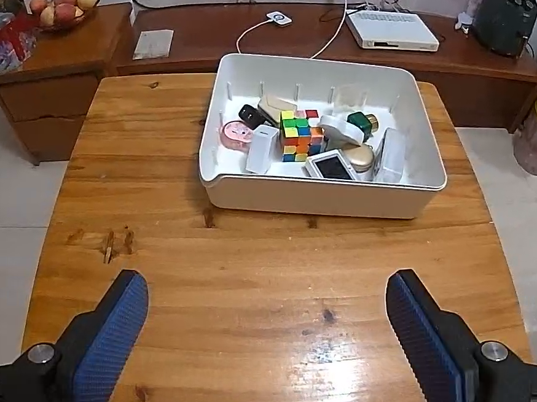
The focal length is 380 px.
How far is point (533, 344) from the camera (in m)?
0.953
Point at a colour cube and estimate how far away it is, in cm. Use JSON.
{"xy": [301, 132], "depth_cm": 51.3}
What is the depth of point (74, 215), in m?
0.479
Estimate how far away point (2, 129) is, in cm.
144.7
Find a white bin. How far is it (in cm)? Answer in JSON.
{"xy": [322, 85], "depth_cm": 60.4}
